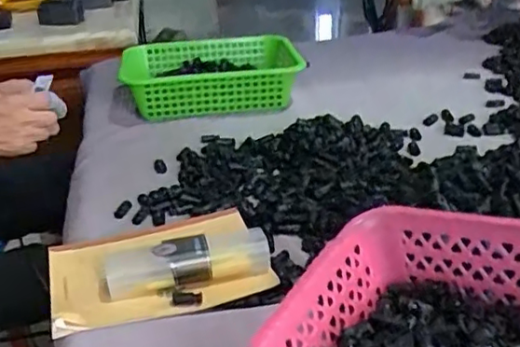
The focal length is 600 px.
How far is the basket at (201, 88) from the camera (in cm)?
105.8
